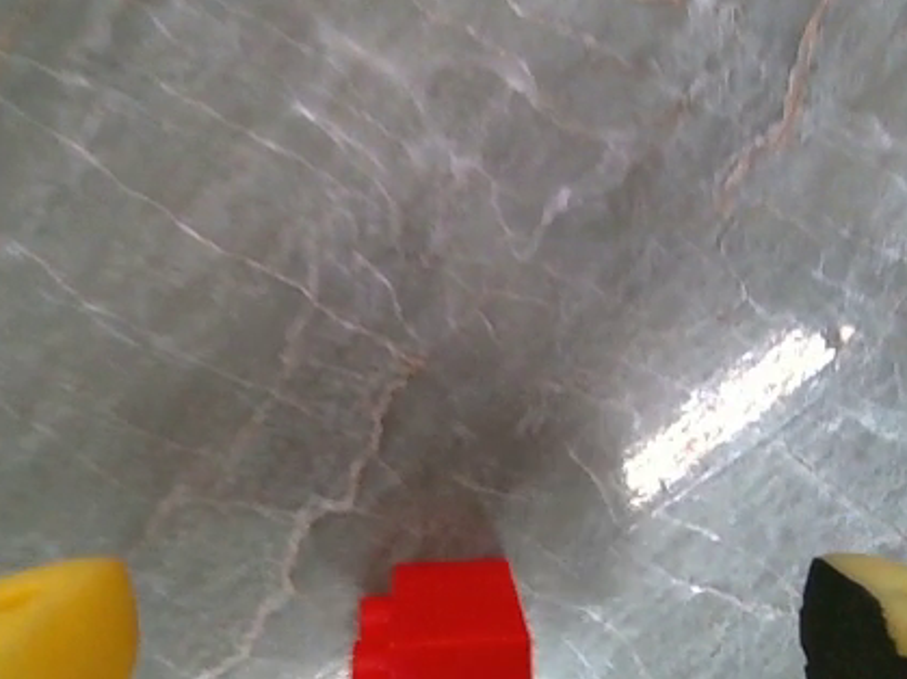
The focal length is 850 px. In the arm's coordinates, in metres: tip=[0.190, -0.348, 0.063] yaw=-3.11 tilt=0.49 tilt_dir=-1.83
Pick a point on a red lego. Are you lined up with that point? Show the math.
Red lego: pixel (440, 662)
Going straight down, the gripper lands at: (415, 501)
Error right in the image ≈ 0.000 m
Error up in the image ≈ -0.015 m
Image right, in the arm's axes = (cos(yaw), sin(yaw)) = (cos(-3.11), sin(-3.11)) = (-1.000, -0.032)
Image up, in the arm's axes = (-sin(yaw), cos(yaw)) = (0.032, -1.000)
Move = error right × image right + error up × image up = 0.000 × (-1.000, -0.032) + (-0.015) × (0.032, -1.000) = (0.000, 0.015) m
Goal = tip + move = (0.190, -0.348) + (0.000, 0.015) = (0.190, -0.333) m
Distance to move = √(0.000² + 0.015²) = 0.015 m
Lined up (within 0.02 m)? 0.015 < 0.02, so yes
